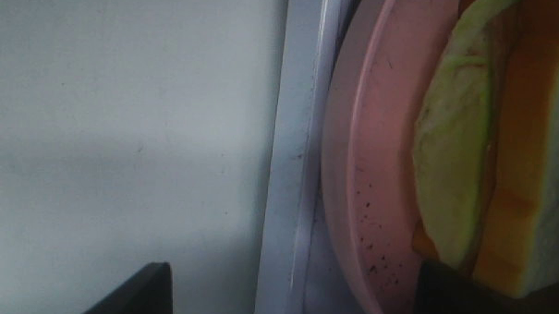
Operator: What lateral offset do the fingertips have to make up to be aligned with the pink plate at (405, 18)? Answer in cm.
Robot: 4.4 cm right.
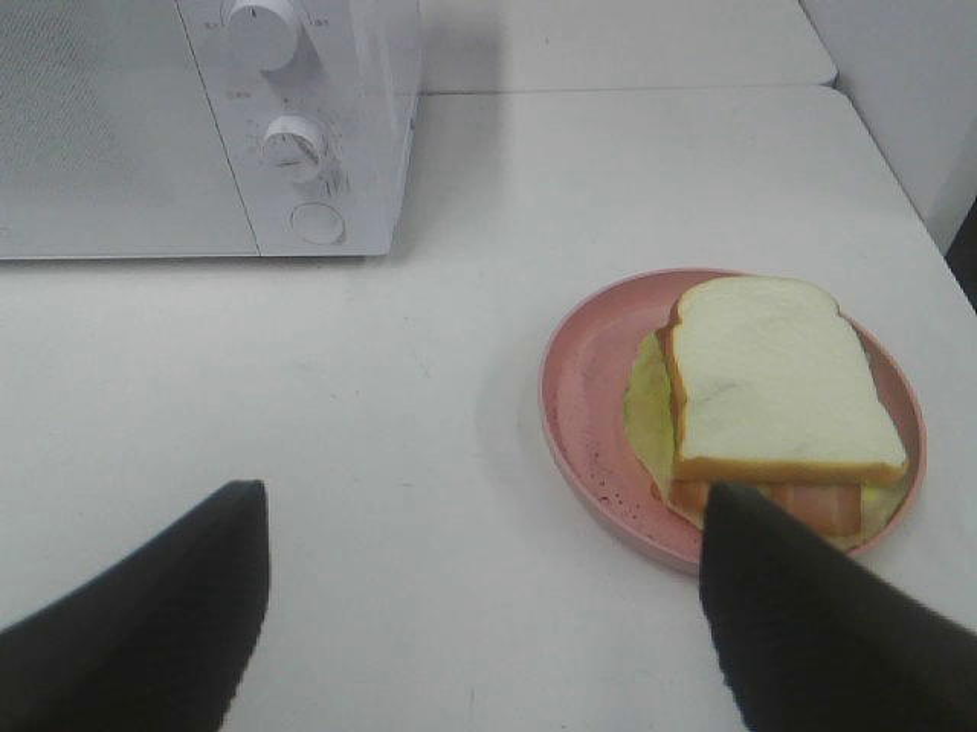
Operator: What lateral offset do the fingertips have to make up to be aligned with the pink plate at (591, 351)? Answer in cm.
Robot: 7.2 cm right.
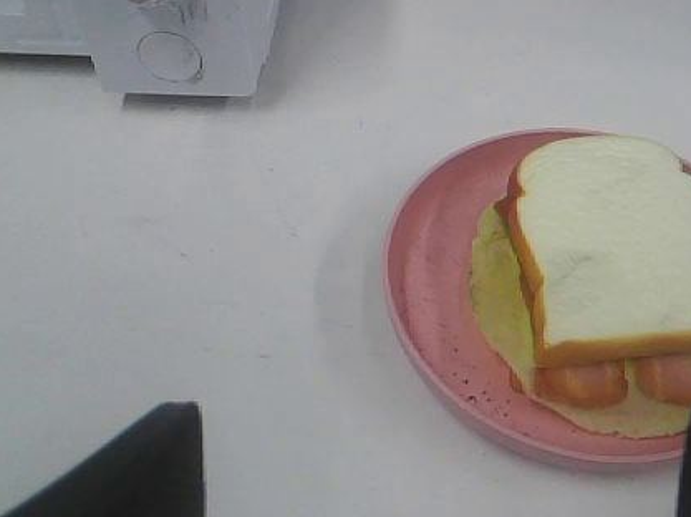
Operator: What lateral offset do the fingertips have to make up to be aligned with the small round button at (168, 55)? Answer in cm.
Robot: 15.5 cm left.
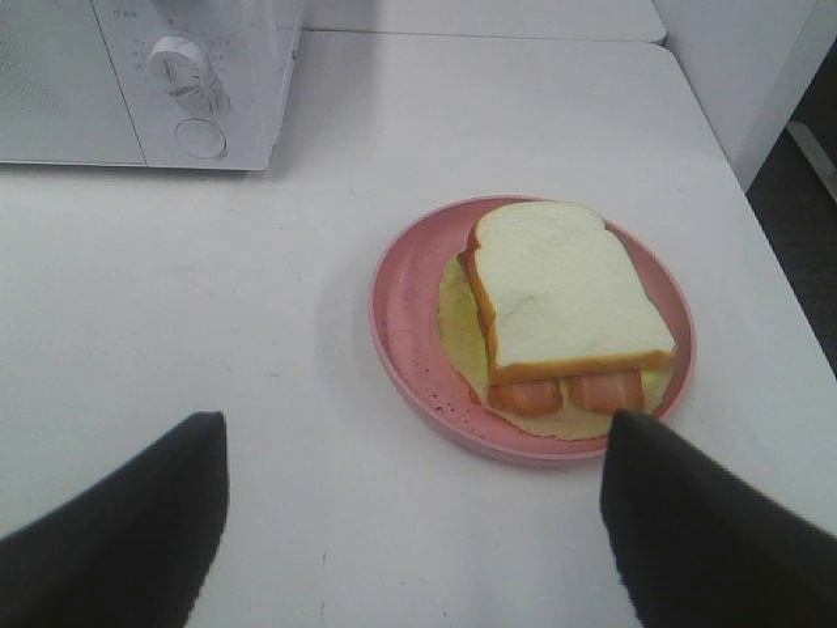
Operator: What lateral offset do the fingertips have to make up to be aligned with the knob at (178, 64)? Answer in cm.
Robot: 14.8 cm left.
